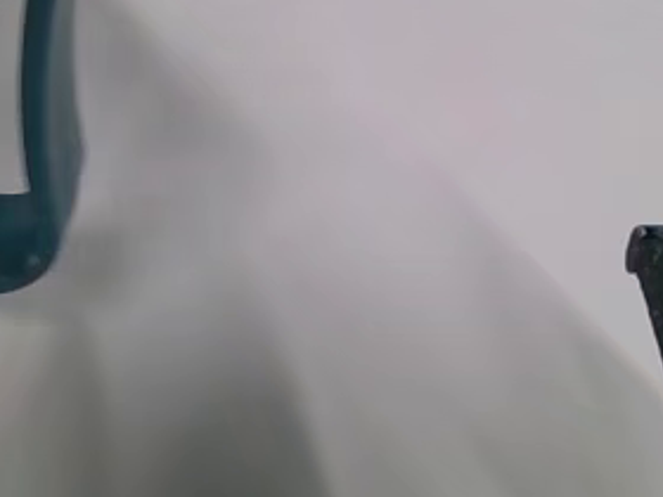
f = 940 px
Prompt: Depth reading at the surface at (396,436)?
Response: 0.147 m

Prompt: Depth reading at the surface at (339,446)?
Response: 0.143 m

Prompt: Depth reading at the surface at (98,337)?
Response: 0.142 m

